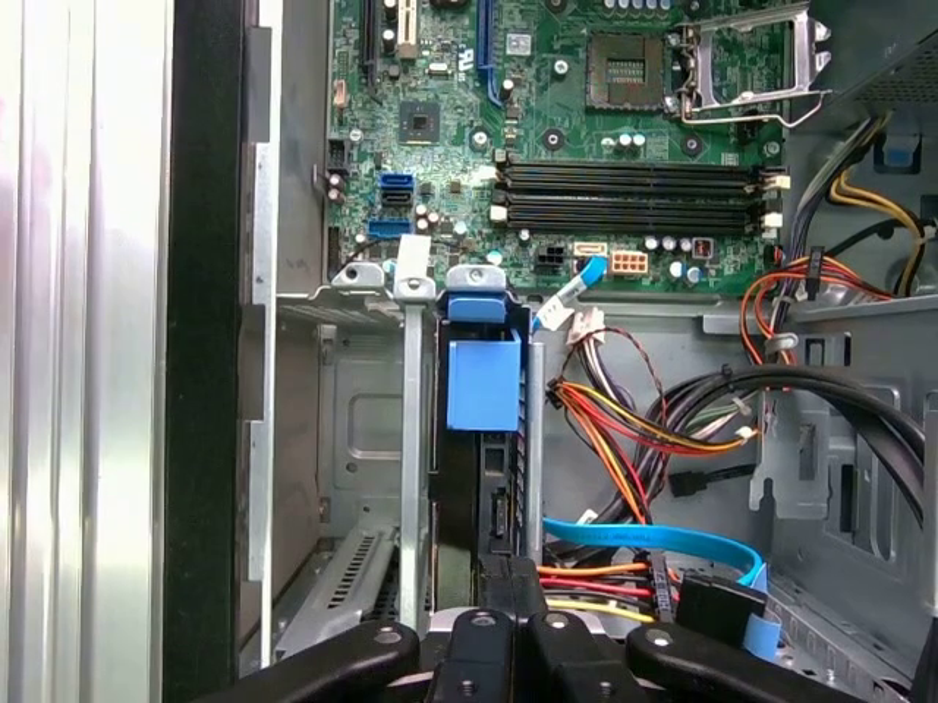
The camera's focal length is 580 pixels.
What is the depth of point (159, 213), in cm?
32.2
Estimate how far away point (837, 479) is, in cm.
26.6
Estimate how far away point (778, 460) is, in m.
0.27
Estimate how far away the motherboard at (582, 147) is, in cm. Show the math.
Real size ≈ 24.1 cm
Edges: (329, 147), (783, 147)
Apparent size = 783 − 329 = 454 px
Distance = focal length × real size / apparent size = 580 × 24.1 / 454 = 30.8 cm
